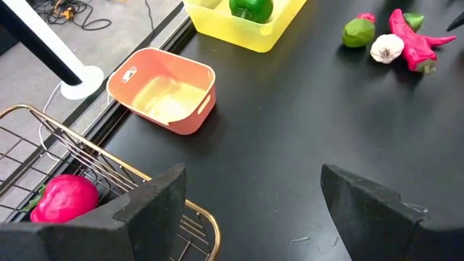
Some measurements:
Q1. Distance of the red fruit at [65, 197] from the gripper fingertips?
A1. 0.266 m.

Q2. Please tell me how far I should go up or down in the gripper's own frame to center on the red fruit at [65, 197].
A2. Down by 0.107 m.

